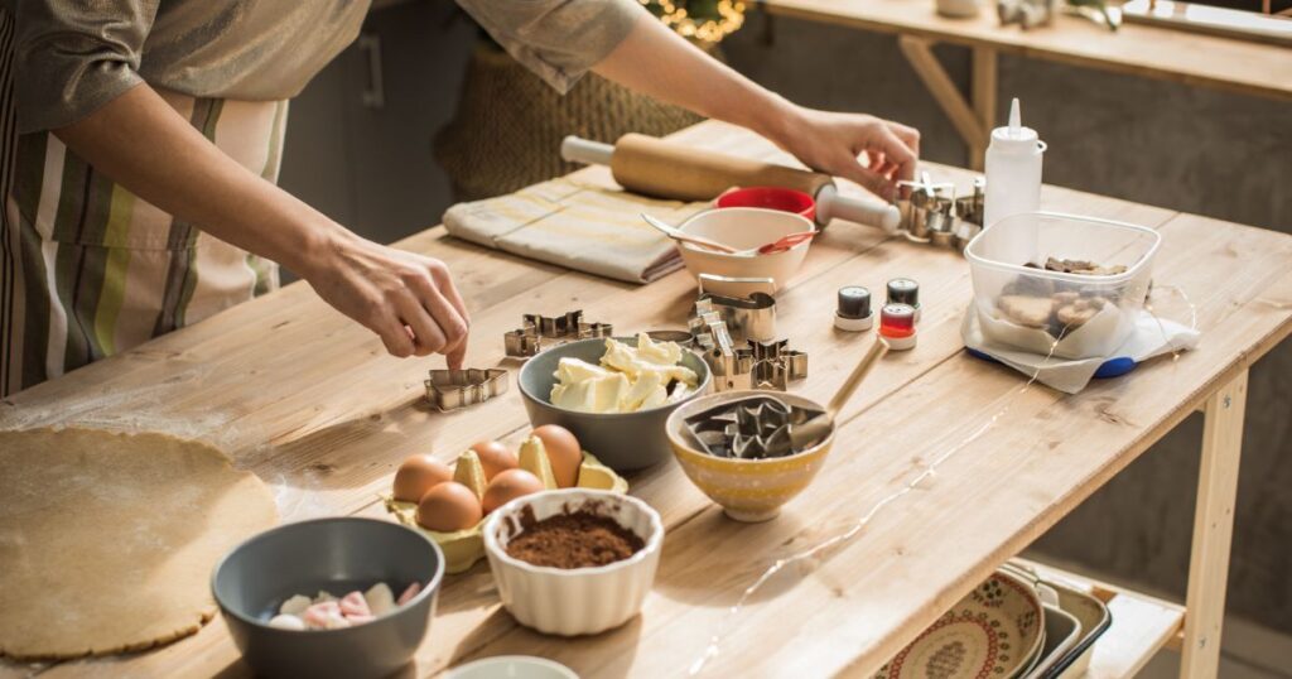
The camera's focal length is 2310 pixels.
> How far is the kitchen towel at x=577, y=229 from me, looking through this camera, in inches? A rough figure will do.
97 in
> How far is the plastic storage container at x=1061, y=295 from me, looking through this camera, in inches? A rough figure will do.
83 in
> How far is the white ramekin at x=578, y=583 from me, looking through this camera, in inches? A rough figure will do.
67 in
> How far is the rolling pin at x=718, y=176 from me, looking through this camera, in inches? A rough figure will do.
98 in
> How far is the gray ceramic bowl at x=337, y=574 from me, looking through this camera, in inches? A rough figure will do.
69 in
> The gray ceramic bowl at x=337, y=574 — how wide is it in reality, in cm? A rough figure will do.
16 cm
